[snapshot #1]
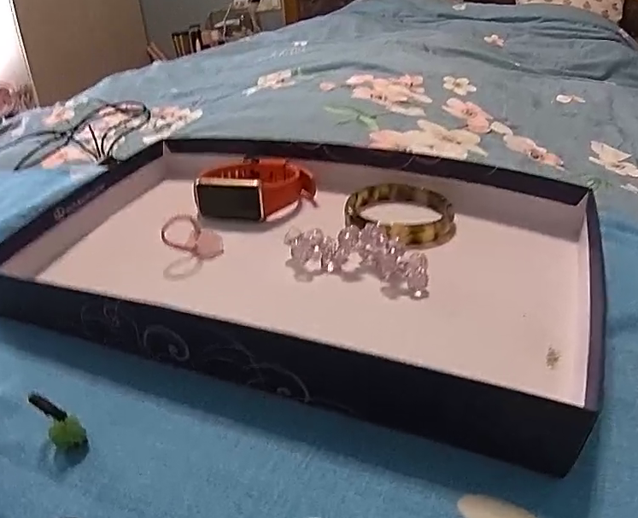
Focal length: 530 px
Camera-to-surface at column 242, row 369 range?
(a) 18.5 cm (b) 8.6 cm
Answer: a
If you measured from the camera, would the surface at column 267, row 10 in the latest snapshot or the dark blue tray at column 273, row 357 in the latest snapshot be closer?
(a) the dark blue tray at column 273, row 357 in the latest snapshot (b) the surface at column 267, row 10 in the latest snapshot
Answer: a
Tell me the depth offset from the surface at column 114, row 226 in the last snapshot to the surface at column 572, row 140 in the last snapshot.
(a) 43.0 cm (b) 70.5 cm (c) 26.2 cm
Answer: a
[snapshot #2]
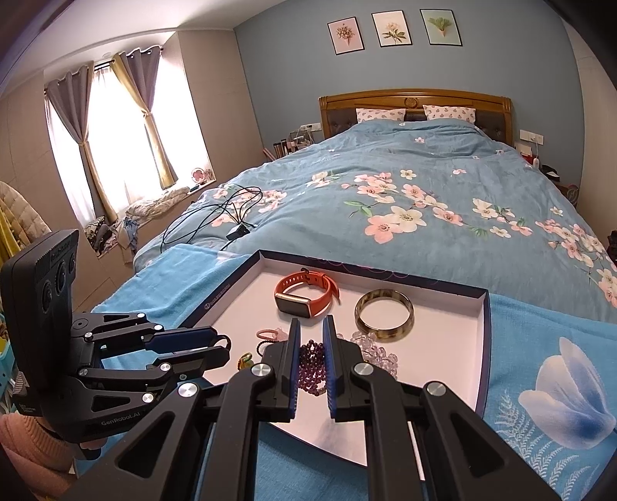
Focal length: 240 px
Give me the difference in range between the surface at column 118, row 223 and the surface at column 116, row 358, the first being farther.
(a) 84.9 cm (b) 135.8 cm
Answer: b
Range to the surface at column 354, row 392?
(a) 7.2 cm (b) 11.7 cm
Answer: a
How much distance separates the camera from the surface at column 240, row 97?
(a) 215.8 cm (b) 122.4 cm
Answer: a
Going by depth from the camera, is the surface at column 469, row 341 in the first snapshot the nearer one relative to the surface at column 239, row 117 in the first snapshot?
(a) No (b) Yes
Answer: b
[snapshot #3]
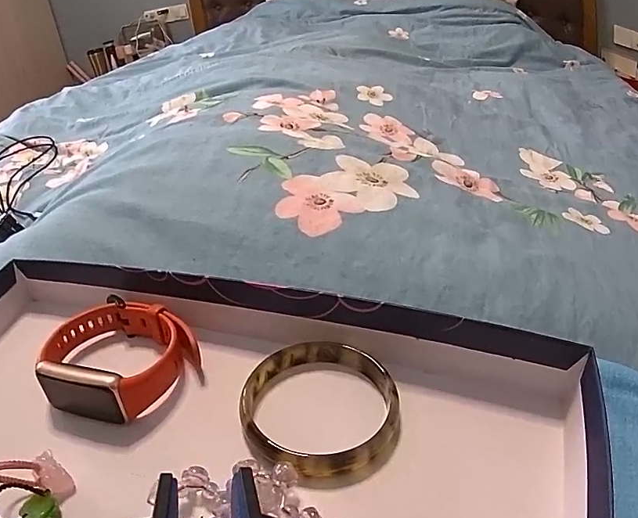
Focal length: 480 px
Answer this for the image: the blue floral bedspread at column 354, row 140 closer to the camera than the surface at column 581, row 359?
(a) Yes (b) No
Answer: b
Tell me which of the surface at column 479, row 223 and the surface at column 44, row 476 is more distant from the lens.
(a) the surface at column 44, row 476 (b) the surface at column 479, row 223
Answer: b
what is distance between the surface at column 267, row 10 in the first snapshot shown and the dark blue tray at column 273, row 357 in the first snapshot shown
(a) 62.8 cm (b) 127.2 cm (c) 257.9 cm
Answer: c
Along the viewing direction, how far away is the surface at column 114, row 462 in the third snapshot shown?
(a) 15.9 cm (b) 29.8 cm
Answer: a
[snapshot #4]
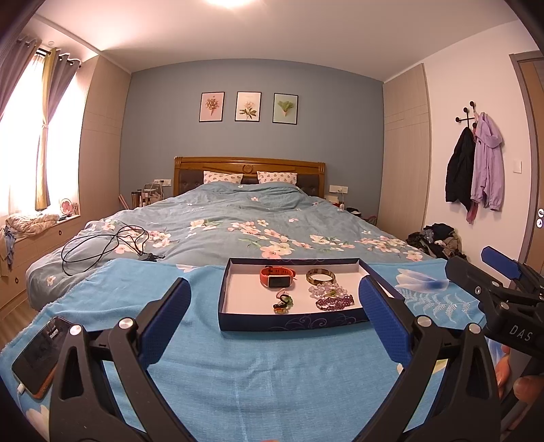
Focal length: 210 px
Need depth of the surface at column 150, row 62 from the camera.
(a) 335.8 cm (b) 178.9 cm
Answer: b
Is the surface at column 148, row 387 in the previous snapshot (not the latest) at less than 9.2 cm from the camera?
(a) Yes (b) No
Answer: b
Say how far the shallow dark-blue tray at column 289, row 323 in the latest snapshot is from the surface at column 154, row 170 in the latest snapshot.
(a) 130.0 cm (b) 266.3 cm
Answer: b
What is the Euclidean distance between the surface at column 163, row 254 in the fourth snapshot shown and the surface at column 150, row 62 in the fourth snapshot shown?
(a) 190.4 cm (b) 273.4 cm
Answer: b
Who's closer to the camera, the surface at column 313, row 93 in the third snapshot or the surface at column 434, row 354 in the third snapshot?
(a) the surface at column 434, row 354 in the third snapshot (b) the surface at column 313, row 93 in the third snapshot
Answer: a
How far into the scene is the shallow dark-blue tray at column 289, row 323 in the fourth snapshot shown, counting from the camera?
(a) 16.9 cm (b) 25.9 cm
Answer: b
